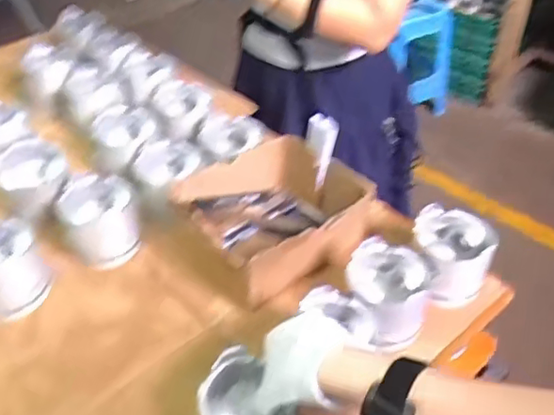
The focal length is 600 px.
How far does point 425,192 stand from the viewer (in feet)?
6.840

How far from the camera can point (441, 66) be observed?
2345 millimetres

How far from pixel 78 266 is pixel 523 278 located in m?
1.446

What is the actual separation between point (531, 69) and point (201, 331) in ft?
6.987

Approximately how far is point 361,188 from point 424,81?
1.685 meters

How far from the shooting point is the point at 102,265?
740mm

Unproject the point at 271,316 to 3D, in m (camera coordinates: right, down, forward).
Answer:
(-0.007, 0.133, 0.732)

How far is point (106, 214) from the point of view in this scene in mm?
720

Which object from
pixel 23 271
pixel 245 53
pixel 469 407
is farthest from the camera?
pixel 245 53

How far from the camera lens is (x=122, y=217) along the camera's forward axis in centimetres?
73.7

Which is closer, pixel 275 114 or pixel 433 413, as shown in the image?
pixel 433 413

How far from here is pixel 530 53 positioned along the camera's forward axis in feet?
7.688

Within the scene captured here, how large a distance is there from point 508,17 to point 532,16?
0.232 m

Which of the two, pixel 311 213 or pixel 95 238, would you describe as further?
pixel 311 213

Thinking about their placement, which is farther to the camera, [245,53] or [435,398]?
[245,53]

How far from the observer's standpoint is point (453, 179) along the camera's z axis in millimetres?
2166

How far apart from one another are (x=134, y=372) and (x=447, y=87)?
204.7cm

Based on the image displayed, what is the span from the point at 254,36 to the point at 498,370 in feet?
2.107

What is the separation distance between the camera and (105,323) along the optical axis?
2.312 feet

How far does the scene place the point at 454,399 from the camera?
1.335ft

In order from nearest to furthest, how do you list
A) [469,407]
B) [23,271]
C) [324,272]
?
[469,407], [23,271], [324,272]

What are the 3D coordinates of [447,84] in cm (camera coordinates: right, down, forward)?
(67.1, -48.4, 238.5)

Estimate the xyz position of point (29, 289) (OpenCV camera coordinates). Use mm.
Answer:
(-282, 94, 687)
